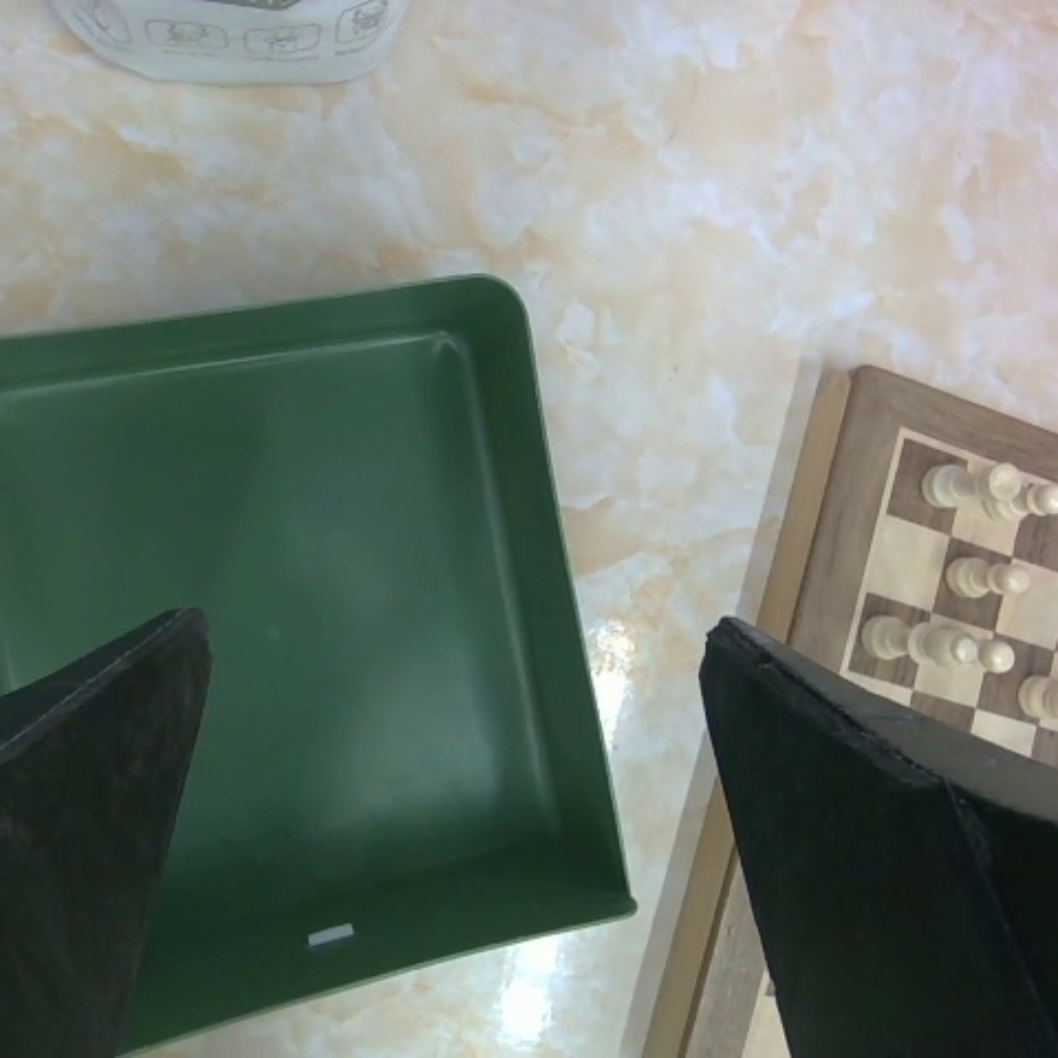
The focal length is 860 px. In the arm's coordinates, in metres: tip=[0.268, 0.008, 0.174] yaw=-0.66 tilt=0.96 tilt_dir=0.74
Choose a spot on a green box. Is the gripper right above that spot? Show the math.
Green box: pixel (256, 552)
Where the gripper would land: (349, 613)
Offset right in the image ≈ -0.032 m
Offset up in the image ≈ 0.020 m
Image right, in the arm's axes = (cos(yaw), sin(yaw)) = (cos(-0.66), sin(-0.66)) = (0.790, -0.613)
Image up, in the arm's axes = (-sin(yaw), cos(yaw)) = (0.613, 0.790)
Move = offset right · image right + offset up · image up = -0.032 · (0.790, -0.613) + 0.020 · (0.613, 0.790) = (-0.013, 0.035) m
Target = tip + move = (0.268, 0.008) + (-0.013, 0.035) = (0.255, 0.043) m
Distance to move = √((-0.013)² + 0.035²) = 0.037 m
Lined up (within 0.02 m)? 0.037 ≥ 0.02, so no
